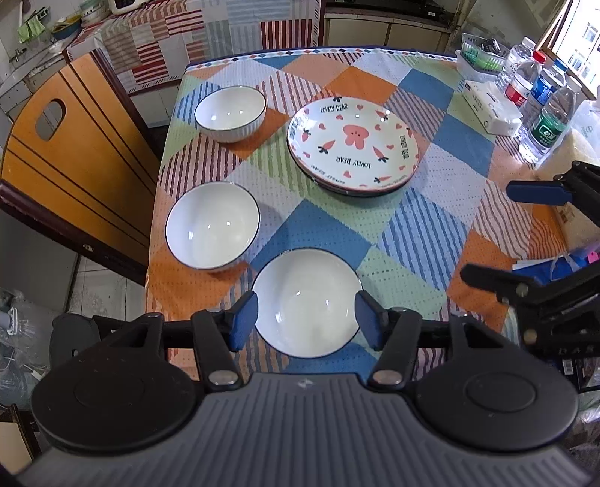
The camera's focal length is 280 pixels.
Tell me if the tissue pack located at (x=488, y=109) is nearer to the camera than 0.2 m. no
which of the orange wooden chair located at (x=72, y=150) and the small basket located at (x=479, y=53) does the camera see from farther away the small basket
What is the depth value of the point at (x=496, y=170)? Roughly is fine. 0.43 m
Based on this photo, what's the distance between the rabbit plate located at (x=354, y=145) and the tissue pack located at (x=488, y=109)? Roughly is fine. 0.33 m
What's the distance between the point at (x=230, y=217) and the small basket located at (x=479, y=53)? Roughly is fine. 0.67 m
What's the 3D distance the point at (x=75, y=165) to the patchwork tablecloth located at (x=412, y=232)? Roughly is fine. 0.61 m
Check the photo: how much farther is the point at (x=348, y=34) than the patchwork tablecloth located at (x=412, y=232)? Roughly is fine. 0.79 m
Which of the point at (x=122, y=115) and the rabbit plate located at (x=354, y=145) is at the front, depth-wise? the rabbit plate located at (x=354, y=145)
